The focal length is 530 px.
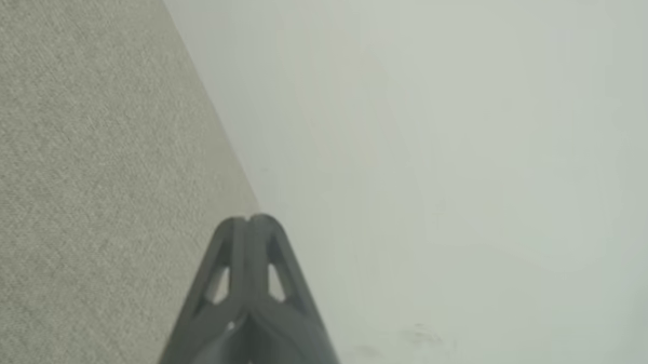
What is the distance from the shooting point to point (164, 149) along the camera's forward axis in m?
0.302

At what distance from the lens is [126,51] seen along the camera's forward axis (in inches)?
11.24

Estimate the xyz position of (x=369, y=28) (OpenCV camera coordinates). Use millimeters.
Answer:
(52, -175, 608)

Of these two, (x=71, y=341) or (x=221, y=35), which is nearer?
(x=71, y=341)

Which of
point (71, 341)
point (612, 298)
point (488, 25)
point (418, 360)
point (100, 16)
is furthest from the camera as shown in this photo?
point (418, 360)

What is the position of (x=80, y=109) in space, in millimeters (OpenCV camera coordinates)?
(-112, -34, 234)

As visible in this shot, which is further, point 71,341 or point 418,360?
point 418,360

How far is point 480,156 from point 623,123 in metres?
0.168

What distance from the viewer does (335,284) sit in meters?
0.859

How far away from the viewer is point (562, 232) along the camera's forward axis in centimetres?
76.8

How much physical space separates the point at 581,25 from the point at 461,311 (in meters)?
0.475

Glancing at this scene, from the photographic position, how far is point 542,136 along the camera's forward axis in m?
0.682

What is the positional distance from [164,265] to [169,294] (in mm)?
16

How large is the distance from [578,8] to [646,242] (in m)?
0.372

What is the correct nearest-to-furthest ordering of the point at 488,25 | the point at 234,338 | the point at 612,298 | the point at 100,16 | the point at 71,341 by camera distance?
the point at 234,338 → the point at 71,341 → the point at 100,16 → the point at 488,25 → the point at 612,298

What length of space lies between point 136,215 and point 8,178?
0.080m

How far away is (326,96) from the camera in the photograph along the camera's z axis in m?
0.660

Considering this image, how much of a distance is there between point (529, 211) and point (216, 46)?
1.555 ft

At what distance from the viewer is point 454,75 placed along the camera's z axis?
2.093 feet

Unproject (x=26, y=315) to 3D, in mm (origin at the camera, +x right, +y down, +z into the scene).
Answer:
(-110, 50, 184)

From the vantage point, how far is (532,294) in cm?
84.1

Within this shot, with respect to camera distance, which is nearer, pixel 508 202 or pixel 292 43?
pixel 292 43

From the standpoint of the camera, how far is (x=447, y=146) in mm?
695
